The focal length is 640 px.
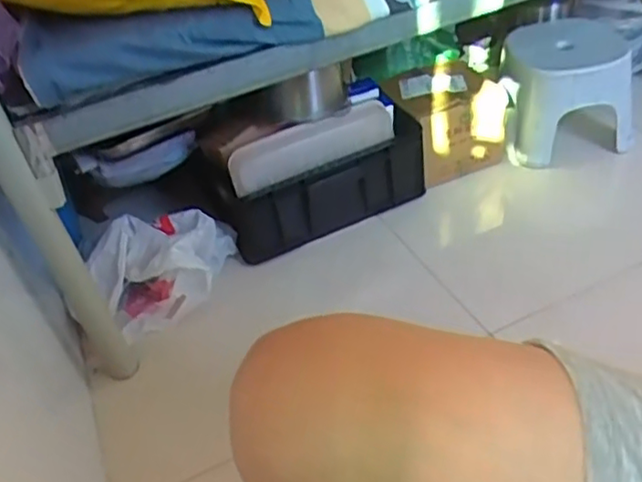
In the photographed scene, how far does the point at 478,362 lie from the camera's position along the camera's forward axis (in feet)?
1.190

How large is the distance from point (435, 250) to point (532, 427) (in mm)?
906

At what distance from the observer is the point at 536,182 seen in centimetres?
131.1

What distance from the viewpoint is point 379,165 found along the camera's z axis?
3.906ft

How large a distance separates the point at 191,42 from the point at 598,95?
793 millimetres

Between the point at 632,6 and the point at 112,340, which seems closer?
the point at 112,340

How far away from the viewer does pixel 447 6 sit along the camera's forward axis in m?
0.935

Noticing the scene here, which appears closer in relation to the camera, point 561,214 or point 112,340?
point 112,340

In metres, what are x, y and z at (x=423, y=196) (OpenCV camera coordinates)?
(0.204, -0.088, 1.278)

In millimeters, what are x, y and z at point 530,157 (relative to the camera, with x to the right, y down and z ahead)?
(423, -169, 1299)

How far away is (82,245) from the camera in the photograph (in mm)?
1271

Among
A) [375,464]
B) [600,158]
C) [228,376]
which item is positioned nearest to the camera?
[375,464]

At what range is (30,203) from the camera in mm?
826

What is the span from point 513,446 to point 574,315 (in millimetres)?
823

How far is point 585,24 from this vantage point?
132.1 cm

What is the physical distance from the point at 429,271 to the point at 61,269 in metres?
0.623

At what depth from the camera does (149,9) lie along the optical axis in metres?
0.801

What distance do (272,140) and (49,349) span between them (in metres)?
0.471

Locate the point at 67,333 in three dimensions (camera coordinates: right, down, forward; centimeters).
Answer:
(-40.5, 14.7, 102.5)

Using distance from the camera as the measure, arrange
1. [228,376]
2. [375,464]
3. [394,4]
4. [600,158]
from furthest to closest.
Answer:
[600,158] → [228,376] → [394,4] → [375,464]

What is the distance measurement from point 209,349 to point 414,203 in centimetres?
48.3

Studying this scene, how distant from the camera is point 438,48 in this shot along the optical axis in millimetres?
1379

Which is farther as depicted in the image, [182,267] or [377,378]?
[182,267]
